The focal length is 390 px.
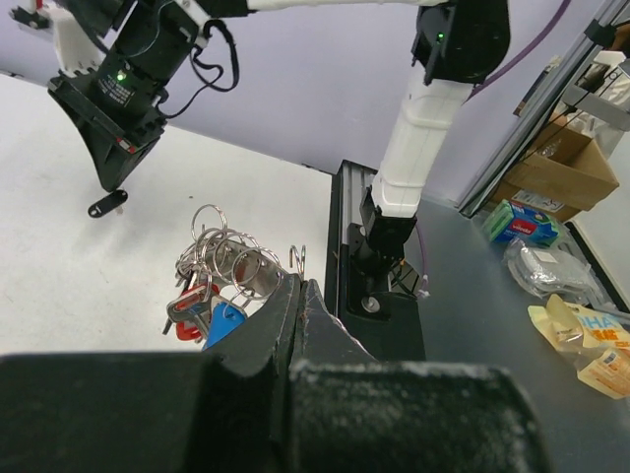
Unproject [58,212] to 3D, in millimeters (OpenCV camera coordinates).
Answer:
(-359, -40, 541)

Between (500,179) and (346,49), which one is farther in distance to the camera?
(500,179)

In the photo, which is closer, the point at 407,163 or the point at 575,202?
the point at 407,163

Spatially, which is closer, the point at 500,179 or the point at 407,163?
the point at 407,163

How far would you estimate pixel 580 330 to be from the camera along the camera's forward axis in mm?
639

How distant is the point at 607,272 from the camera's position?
2.390m

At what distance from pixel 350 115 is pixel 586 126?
0.713 metres

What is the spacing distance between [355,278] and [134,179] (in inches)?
15.53

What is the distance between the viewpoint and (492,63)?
364mm

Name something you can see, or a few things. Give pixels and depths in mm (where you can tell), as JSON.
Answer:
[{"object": "small black-headed key", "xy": [106, 205], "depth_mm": 458}, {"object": "cardboard box", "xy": [556, 168], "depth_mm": 848}, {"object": "red-headed key", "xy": [189, 325]}, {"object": "blue-headed key", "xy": [226, 320]}, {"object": "keyring", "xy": [228, 258]}]

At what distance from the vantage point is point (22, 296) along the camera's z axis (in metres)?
0.445

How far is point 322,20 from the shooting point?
664 mm

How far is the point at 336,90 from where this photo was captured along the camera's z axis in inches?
29.38

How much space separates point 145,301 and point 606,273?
280.1 cm

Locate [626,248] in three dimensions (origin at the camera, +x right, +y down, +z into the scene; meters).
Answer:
(1.890, 0.047, 2.305)

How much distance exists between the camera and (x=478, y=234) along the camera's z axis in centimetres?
83.8

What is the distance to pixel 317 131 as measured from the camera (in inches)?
31.79

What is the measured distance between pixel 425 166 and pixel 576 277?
1.506 feet
